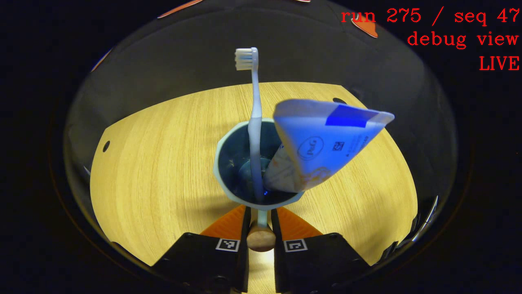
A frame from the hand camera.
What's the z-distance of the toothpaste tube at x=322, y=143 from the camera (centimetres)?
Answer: approximately 4.3 cm
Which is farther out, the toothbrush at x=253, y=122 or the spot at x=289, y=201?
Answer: the toothbrush at x=253, y=122
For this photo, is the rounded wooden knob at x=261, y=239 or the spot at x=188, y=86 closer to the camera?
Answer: the rounded wooden knob at x=261, y=239
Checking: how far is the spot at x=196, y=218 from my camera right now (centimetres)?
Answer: approximately 17.8 cm
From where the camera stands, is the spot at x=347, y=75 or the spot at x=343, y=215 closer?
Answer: the spot at x=343, y=215
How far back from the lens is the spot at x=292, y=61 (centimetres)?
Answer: approximately 30.3 cm
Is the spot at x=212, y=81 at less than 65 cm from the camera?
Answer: yes
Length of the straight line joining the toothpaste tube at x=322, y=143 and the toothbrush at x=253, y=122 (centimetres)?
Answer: approximately 7.8 cm
